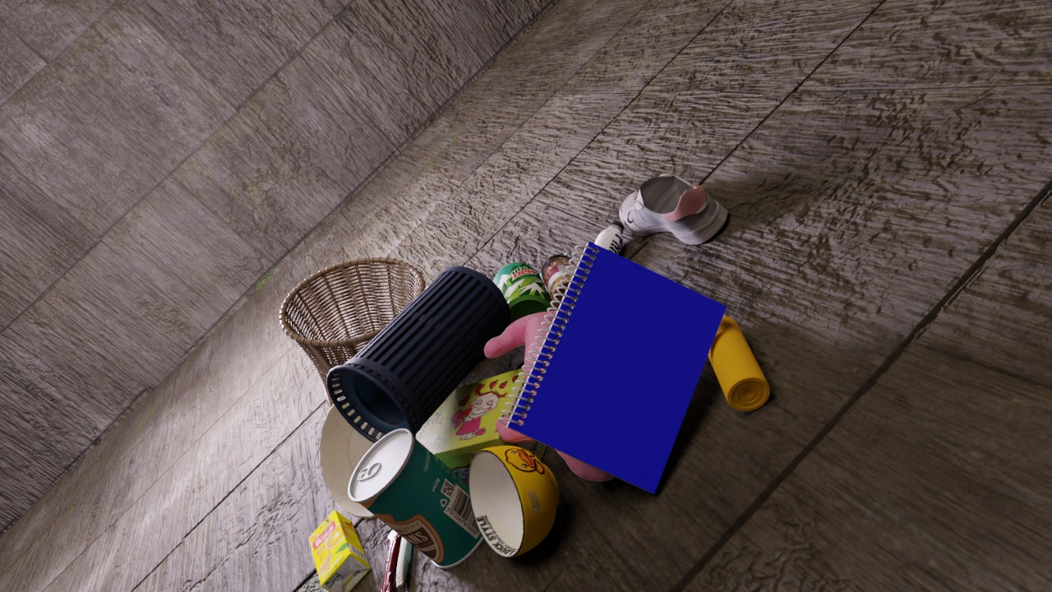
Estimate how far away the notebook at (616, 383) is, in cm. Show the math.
Edges: (661, 275), (581, 461)
Real size ~ 20.7 cm
Apparent size = sqrt((661 - 581)**2 + (461 - 275)**2) = 202 px
Focal length ~ 750 px
Distance from the camera = focal length * real size / apparent size = 750 * 20.7 / 202 = 76.9 cm
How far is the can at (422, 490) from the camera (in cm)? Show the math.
Edges: (365, 453), (480, 543)
Real size ~ 17.5 cm
Apparent size = sqrt((480 - 365)**2 + (543 - 453)**2) = 146 px
Distance from the camera = focal length * real size / apparent size = 750 * 17.5 / 146 = 89.9 cm
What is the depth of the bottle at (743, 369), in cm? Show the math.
Edges: (720, 322), (762, 406)
Real size ~ 9.9 cm
Apparent size = sqrt((762 - 720)**2 + (406 - 322)**2) = 94 px
Distance from the camera = focal length * real size / apparent size = 750 * 9.9 / 94 = 79.0 cm
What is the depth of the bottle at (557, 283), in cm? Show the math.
Edges: (572, 259), (551, 304)
Real size ~ 7.6 cm
Apparent size = sqrt((572 - 551)**2 + (304 - 259)**2) = 50 px
Distance from the camera = focal length * real size / apparent size = 750 * 7.6 / 50 = 114.0 cm
